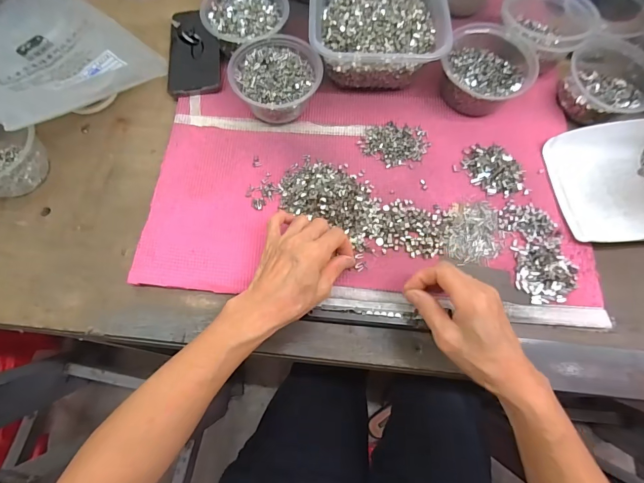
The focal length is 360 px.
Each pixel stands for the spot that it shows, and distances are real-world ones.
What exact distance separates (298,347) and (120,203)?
0.936 ft

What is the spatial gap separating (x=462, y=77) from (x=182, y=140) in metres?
0.374

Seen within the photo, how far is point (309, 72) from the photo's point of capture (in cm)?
45.6

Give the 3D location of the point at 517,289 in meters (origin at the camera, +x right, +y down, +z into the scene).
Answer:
(0.216, 0.054, 0.414)

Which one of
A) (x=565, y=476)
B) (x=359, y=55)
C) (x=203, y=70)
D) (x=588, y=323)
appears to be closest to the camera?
(x=565, y=476)

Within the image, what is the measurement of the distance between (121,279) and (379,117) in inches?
15.19

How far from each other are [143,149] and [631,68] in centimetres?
64.8

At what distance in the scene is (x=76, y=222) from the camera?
1.425 ft

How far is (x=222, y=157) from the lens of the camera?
46.5 cm

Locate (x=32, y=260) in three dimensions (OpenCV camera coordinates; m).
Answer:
(-0.343, 0.023, 0.416)

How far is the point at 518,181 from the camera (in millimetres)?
457

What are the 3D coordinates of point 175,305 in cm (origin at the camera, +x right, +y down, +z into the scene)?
(-16.7, 7.2, 40.3)

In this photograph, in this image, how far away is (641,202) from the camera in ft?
1.511

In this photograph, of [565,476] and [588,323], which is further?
[588,323]

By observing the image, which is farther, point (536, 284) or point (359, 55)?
point (359, 55)

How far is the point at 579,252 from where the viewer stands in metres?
0.432

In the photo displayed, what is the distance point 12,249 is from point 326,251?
1.239 feet

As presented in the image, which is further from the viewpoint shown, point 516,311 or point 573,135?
point 573,135

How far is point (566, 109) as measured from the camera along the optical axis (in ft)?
1.650

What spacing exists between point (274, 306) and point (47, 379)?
2.610 ft

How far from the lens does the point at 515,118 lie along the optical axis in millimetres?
494

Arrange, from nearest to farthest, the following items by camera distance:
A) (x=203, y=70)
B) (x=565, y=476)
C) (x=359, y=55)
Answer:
(x=565, y=476), (x=359, y=55), (x=203, y=70)

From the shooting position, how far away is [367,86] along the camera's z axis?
19.61 inches
